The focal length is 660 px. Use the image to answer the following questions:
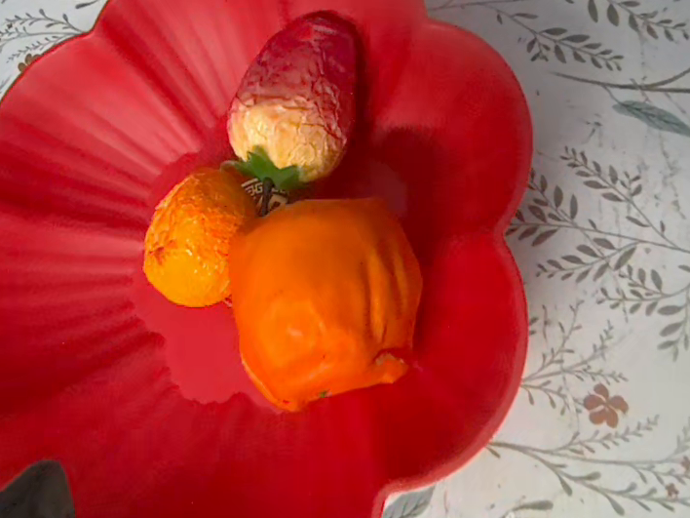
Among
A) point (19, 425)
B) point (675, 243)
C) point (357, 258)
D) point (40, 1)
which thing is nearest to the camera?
point (357, 258)

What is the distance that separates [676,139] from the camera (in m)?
0.257

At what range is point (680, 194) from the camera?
0.254m

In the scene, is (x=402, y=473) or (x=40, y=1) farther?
(x=40, y=1)

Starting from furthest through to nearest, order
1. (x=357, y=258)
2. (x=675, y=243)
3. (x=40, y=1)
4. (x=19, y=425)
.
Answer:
(x=40, y=1) → (x=19, y=425) → (x=675, y=243) → (x=357, y=258)

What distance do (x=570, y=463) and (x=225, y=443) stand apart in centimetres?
13.7

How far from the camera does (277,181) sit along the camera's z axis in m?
0.277

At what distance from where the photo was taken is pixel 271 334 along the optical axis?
9.26 inches

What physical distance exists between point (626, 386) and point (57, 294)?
0.247m

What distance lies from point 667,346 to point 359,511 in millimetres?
126

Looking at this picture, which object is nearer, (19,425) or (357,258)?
(357,258)

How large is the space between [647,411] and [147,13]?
10.55 inches

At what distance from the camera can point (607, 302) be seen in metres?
0.259

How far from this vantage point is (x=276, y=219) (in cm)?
23.6

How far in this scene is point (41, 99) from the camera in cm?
31.2

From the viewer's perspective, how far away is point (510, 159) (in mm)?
233

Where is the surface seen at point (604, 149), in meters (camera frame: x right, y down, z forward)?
(0.110, -0.044, 0.266)

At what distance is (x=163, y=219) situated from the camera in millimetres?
277

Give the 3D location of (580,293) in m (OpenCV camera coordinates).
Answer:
(0.095, 0.011, 0.262)

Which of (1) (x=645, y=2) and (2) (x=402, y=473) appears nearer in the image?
(2) (x=402, y=473)

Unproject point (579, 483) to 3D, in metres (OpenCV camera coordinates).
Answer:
(0.087, 0.075, 0.254)

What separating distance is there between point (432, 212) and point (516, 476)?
99 mm

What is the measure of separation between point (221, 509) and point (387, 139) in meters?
0.151
